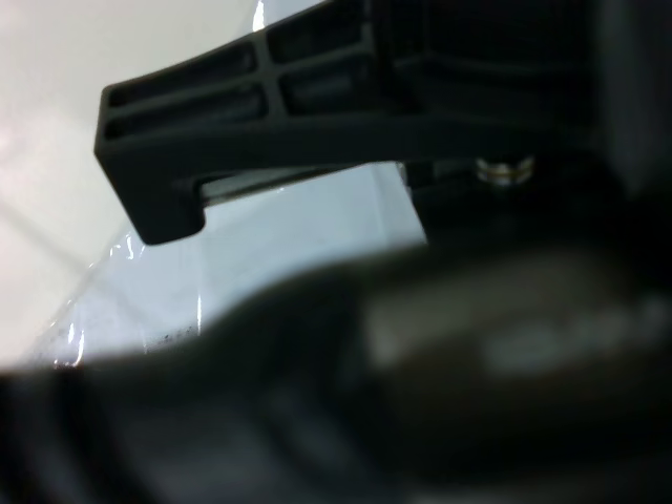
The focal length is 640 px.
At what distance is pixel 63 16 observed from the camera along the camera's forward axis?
295 millimetres

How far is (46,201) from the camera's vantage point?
0.279 m

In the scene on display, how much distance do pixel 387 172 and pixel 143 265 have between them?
4.65 inches

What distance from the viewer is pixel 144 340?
0.896 ft

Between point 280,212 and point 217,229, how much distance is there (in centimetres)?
2.9

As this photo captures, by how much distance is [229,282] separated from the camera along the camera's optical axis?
28.1 centimetres

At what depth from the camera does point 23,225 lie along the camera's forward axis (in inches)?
10.88

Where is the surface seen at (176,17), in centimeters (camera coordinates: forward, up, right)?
(30.0, 11.2, -7.1)

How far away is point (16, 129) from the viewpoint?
0.284 metres

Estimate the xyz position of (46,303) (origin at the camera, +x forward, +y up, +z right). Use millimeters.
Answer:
(271, -20, -119)

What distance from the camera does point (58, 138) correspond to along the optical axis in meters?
0.285

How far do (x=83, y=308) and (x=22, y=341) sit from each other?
27 mm

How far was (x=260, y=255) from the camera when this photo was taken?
285mm

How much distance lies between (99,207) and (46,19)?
0.092m

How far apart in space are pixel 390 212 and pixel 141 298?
0.384ft

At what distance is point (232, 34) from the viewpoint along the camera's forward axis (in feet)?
0.993

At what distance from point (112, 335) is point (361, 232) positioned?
0.117 meters

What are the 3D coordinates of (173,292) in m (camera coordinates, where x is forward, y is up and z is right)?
(0.278, -0.015, -0.068)
